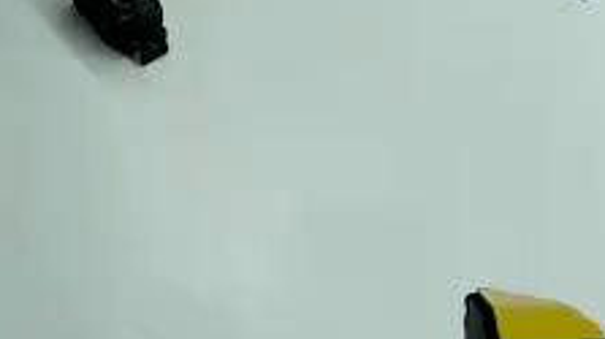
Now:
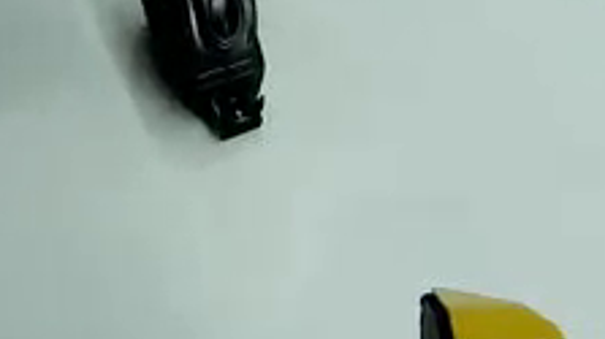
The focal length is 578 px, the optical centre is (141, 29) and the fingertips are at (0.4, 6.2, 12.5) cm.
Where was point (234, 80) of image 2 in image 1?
[143, 20]
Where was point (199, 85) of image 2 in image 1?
[120, 29]
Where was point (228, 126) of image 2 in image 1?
[145, 55]
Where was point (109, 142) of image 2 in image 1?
[65, 86]
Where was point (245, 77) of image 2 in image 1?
[150, 17]
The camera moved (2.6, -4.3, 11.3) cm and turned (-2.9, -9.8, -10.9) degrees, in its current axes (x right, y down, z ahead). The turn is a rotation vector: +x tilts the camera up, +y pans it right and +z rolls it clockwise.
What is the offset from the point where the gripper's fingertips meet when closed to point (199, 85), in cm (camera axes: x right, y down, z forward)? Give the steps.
In image 1: (120, 29)
Lens distortion: small
Without the rotation = (120, 29) rotated by (2.9, 9.8, 10.9) degrees = (222, 5)
Parallax in y = 5 - 85 = -80 px
Pixels from centre = 5 - 29 = -24 px
Depth = (focal length * move down - pixels from centre * move ahead) / parallax = (578 * (-4.3) - (-24) * 11.3) / (-80) = (-2485.4 - (-271.2)) / (-80) = -2214.2 / (-80) = 27.7 cm
Right of the camera = (x - centre x) * depth / focal length = (199 - 141) * 27.7 / 578 = 2.8 cm
Down from the camera = (y - centre y) * depth / focal length = (85 - 29) * 27.7 / 578 = 2.7 cm
From the fingertips = (right, down, depth) - fingertips = (2.8, 2.7, 27.7) - (0.4, 6.2, 12.5) = (2.4, -3.5, 15.2) cm
Is that point where the fingertips would close? no
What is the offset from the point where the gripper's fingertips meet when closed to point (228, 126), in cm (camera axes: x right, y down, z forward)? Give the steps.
In image 1: (145, 55)
Lens distortion: small
Without the rotation = (145, 55) rotated by (2.9, 9.8, 10.9) degrees = (242, 36)
Parallax in y = 36 - 126 = -90 px
Pixels from centre = 36 - 29 = 7 px
Depth = (focal length * move down - pixels from centre * move ahead) / parallax = (578 * (-4.3) - 7 * 11.3) / (-90) = (-2485.4 - 79.1) / (-90) = -2564.5 / (-90) = 28.5 cm
Right of the camera = (x - centre x) * depth / focal length = (228 - 141) * 28.5 / 578 = 4.3 cm
Down from the camera = (y - centre y) * depth / focal length = (126 - 29) * 28.5 / 578 = 4.8 cm
From the fingertips = (right, down, depth) - fingertips = (4.3, 4.8, 28.5) - (0.4, 6.2, 12.5) = (3.9, -1.4, 16.0) cm
Is that point where the fingertips would close? no
